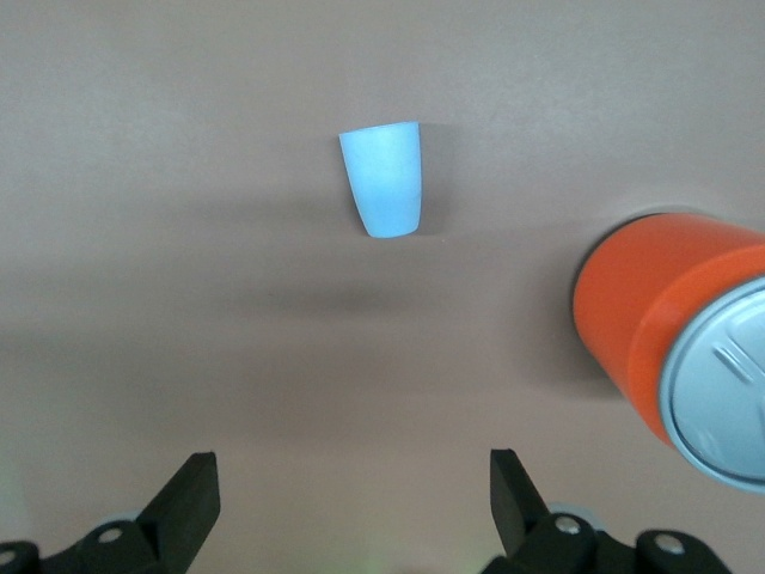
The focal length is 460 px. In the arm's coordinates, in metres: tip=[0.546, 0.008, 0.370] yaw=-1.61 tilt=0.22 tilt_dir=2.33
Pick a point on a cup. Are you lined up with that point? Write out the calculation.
Cup: pixel (383, 178)
Going straight down, the gripper lands at: (423, 253)
Gap right in the image ~ -0.034 m
Gap up in the image ~ 0.084 m
Image right, in the arm's axes = (cos(yaw), sin(yaw)) = (cos(-1.61), sin(-1.61)) = (-0.039, -0.999)
Image up, in the arm's axes = (-sin(yaw), cos(yaw)) = (0.999, -0.039)
Move = gap right * image right + gap up * image up = -0.034 * (-0.039, -0.999) + 0.084 * (0.999, -0.039) = (0.085, 0.031) m
New position = tip + move = (0.546, 0.008) + (0.085, 0.031) = (0.631, 0.039) m
Distance to move = sqrt(0.085**2 + 0.031**2) = 0.090 m
Lined up (within 0.02 m)? 0.090 >= 0.02, so no
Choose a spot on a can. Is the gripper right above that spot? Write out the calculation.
Can: pixel (671, 347)
Going straight down, the gripper lands at: (423, 253)
Gap right in the image ~ 0.181 m
Gap up in the image ~ -0.023 m
Image right, in the arm's axes = (cos(yaw), sin(yaw)) = (cos(-1.61), sin(-1.61)) = (-0.039, -0.999)
Image up, in the arm's axes = (-sin(yaw), cos(yaw)) = (0.999, -0.039)
Move = gap right * image right + gap up * image up = 0.181 * (-0.039, -0.999) + (-0.023) * (0.999, -0.039) = (-0.030, -0.180) m
New position = tip + move = (0.546, 0.008) + (-0.030, -0.180) = (0.516, -0.172) m
Distance to move = sqrt((-0.030)**2 + (-0.180)**2) = 0.182 m
Lined up (within 0.02 m)? 0.182 >= 0.02, so no
